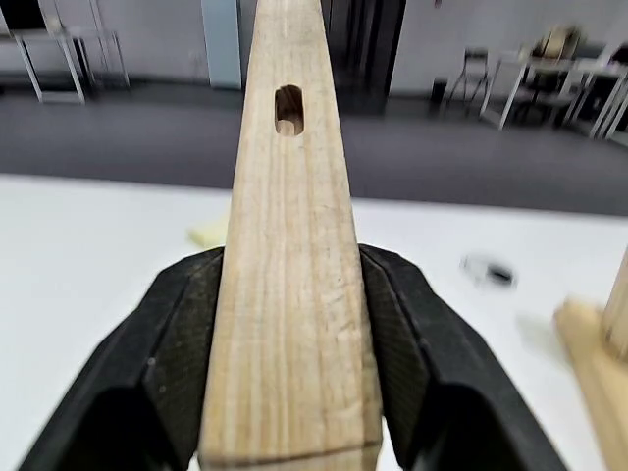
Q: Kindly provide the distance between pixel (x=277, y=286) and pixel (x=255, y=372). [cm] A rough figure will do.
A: 2cm
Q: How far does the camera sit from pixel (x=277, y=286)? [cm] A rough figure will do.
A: 8cm
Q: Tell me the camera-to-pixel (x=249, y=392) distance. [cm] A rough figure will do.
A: 6cm
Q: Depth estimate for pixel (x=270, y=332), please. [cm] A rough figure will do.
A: 7cm
